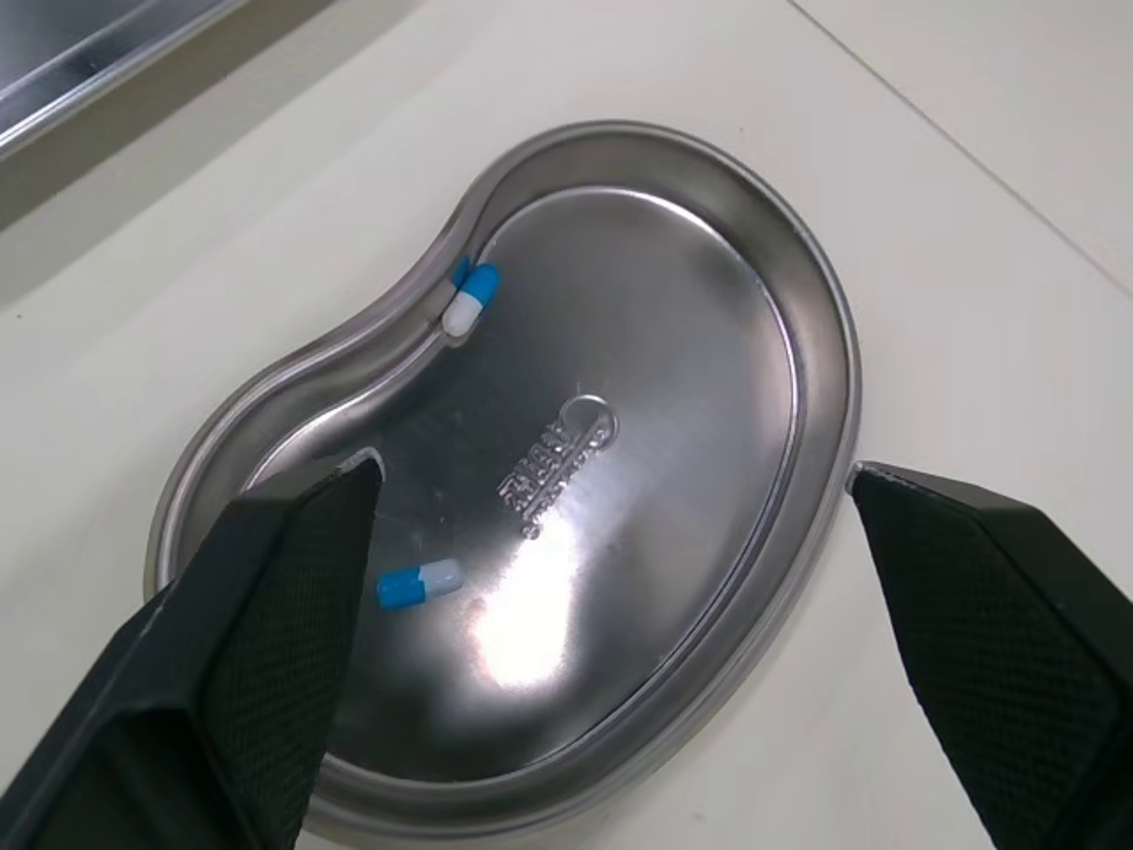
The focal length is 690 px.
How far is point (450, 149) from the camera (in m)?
0.20
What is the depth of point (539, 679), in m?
0.16
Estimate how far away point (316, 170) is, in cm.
18.3
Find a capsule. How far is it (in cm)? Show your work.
Location: (482, 284)
Edges: (448, 334), (493, 266)
Size in pixels = √((493 − 448)² + (334 − 266)²) = 82 px
True size ≈ 2.1 cm
Depth = focal length × true size ÷ size in pixels = 690 × 2.1 ÷ 82 = 17.7 cm
